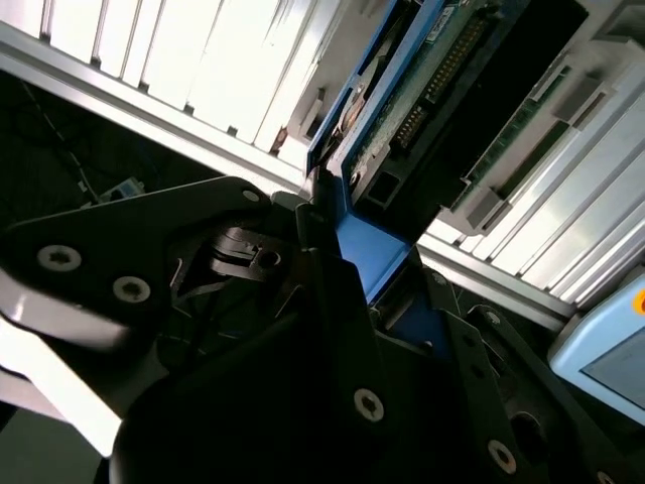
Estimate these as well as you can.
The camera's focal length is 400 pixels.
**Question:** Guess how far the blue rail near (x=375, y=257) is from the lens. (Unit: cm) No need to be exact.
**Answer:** That's 13 cm.

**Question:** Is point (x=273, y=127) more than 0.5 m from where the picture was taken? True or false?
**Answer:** false

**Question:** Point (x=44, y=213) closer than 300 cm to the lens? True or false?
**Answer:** true

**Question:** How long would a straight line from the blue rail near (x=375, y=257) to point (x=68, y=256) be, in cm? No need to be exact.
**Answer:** My estimate is 8 cm.

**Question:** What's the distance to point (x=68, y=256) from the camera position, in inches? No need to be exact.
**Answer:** It's about 3 in away.

